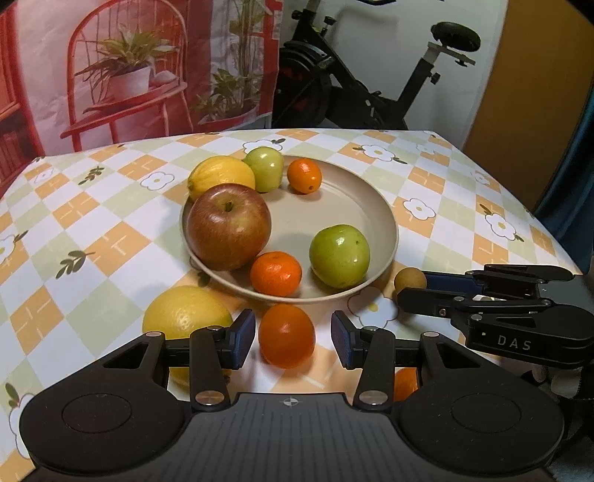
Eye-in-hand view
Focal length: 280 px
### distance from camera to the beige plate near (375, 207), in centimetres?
approx. 27.4 cm

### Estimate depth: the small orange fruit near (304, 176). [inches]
approx. 11.1 in

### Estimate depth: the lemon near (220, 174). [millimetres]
approx. 223 mm

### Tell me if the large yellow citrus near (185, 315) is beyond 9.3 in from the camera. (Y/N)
N

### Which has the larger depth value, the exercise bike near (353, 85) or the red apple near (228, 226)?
the exercise bike

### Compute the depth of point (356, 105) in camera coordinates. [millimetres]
approx. 1091 mm

